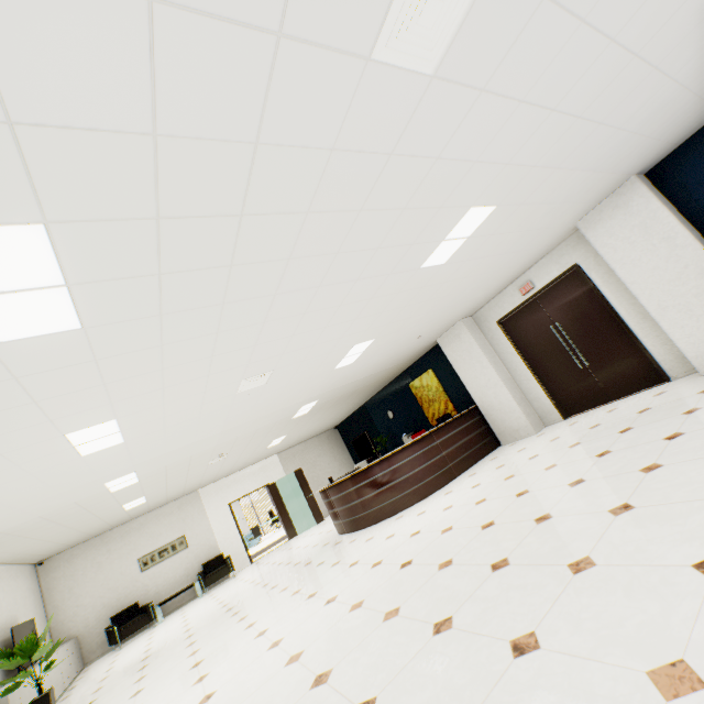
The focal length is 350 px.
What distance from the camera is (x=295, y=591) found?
559 cm

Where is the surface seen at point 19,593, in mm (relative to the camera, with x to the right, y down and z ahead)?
(-7799, 5659, 8250)

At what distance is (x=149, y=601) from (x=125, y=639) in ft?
3.07

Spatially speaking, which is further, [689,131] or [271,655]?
[689,131]

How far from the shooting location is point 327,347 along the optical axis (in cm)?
546

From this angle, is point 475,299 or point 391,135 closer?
point 391,135

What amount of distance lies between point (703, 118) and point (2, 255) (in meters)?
7.45

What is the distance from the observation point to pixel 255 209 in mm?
2311

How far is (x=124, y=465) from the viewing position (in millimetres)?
5828

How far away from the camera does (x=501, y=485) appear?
5223 millimetres

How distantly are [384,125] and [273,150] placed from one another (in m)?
0.74

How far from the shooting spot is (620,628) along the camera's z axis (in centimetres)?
174

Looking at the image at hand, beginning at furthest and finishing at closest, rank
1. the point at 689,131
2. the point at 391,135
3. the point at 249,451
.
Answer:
the point at 249,451
the point at 689,131
the point at 391,135

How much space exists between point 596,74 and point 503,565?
4025 millimetres

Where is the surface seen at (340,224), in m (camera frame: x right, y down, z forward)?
(-0.09, -1.04, 2.89)

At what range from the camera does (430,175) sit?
289 centimetres

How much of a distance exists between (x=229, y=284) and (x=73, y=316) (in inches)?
41.7

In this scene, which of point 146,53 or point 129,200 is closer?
point 146,53

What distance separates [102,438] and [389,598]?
12.6 feet

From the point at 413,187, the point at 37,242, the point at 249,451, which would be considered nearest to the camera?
the point at 37,242

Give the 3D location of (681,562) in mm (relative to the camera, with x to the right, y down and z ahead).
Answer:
(1818, 1162, 1942)

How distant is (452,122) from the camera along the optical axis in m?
2.48

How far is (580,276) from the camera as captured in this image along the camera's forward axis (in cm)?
661
